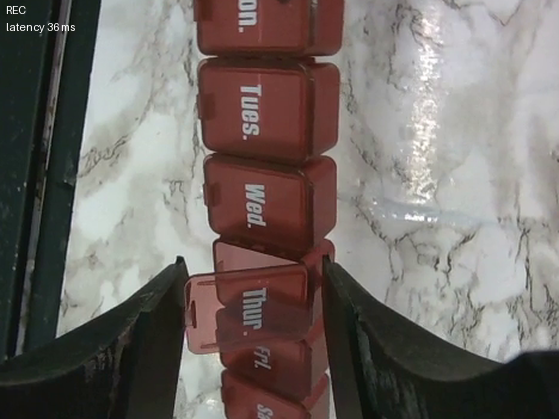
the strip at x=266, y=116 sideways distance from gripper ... 0.2 inches right
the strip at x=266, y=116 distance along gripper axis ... 0.9 inches
